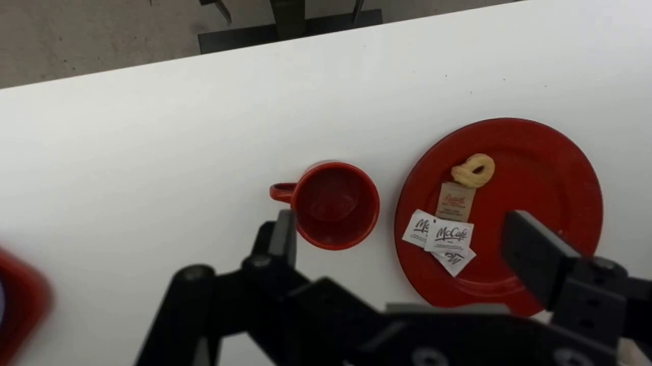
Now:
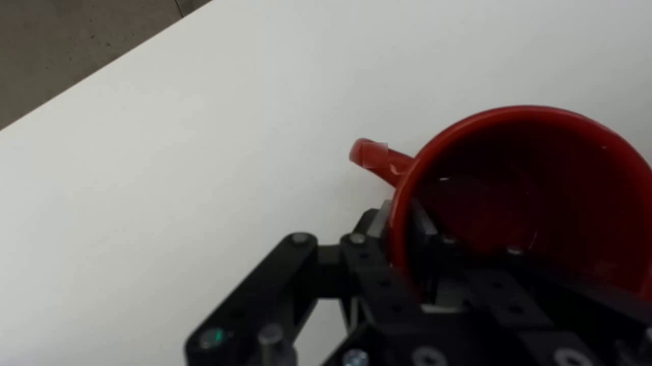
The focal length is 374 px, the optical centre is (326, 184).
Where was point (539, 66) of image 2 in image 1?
[348, 152]
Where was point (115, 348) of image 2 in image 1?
[94, 234]
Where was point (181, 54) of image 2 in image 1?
[169, 81]
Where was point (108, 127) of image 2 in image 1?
[111, 108]
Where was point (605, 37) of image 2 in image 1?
[377, 149]
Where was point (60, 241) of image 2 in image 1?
[65, 167]
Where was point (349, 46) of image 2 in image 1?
[266, 112]
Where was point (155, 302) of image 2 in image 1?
[125, 215]
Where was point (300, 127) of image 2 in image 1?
[231, 145]
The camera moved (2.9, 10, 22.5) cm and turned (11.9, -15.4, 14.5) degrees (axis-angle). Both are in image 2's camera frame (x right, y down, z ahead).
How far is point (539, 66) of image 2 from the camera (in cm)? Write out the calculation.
In image 1: (348, 152)
Lens distortion: small
Without the rotation = (348, 152) rotated by (-11.9, 15.4, -14.5) degrees = (453, 212)
Parallax in y = 212 - 66 = 146 px
Pixels from centre = 212 - 184 = 28 px
Depth = (focal length * move down - pixels from centre * move ahead) / parallax = (374 * 10 - 28 * 22.5) / 146 = (3740 - 630) / 146 = 3110 / 146 = 21.3 cm
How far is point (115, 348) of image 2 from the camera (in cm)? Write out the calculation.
In image 1: (94, 234)
Lens distortion: small
Without the rotation = (94, 234) rotated by (-11.9, 15.4, -14.5) degrees = (233, 348)
Parallax in x = 233 - 115 = 118 px
Pixels from centre = 233 - 326 = -93 px
Depth = (focal length * move right - pixels from centre * move ahead) / parallax = (374 * 2.9 - (-93) * 22.5) / 118 = (1084.6 - (-2092.5)) / 118 = 3177.1 / 118 = 26.9 cm
